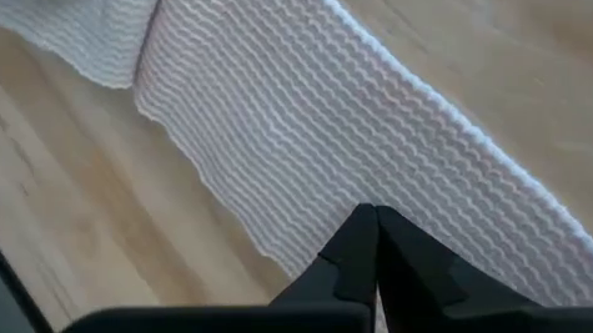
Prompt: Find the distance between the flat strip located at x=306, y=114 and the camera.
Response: 4.5in

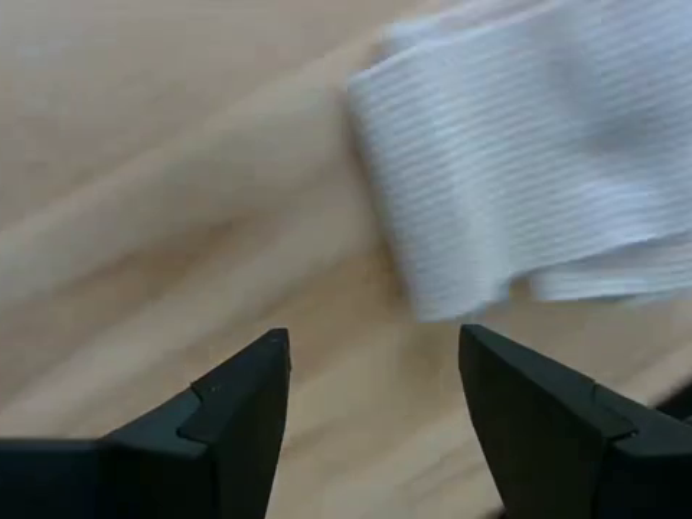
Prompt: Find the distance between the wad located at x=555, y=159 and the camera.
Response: 6.0in

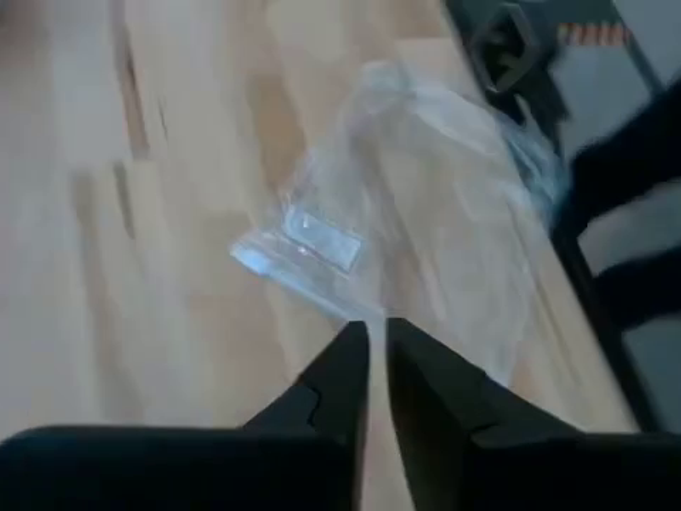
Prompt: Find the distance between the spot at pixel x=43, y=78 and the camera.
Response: 9.9in

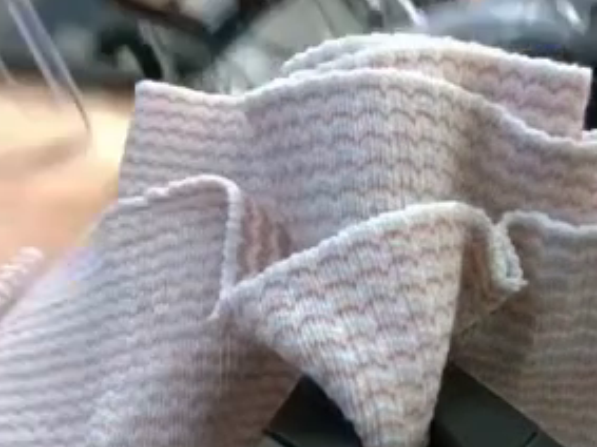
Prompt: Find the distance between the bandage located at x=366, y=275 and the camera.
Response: 3.1in

